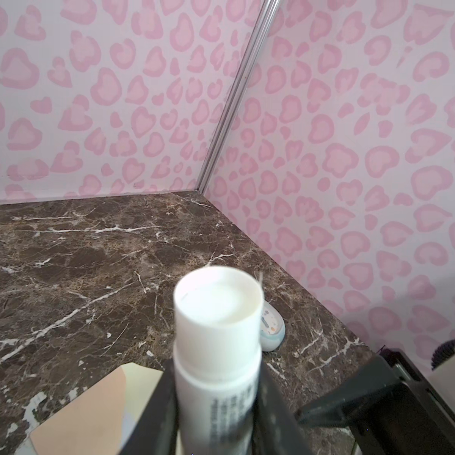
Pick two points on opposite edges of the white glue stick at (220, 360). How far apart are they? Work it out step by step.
Actual span ≈ 2.3 cm
Edge pixels: (173, 360), (260, 360)
Span in pixels = 260 - 173 = 87 px
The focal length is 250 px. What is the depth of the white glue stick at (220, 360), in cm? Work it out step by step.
Distance from the camera = focal length * actual span / span in pixels = 250 * 2.3 / 87 = 6.6 cm
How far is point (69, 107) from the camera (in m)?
0.533
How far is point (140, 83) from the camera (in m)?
0.611
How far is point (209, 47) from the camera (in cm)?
68.2
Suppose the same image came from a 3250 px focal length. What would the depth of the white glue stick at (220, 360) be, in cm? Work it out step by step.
Distance from the camera = focal length * actual span / span in pixels = 3250 * 2.3 / 87 = 85.9 cm
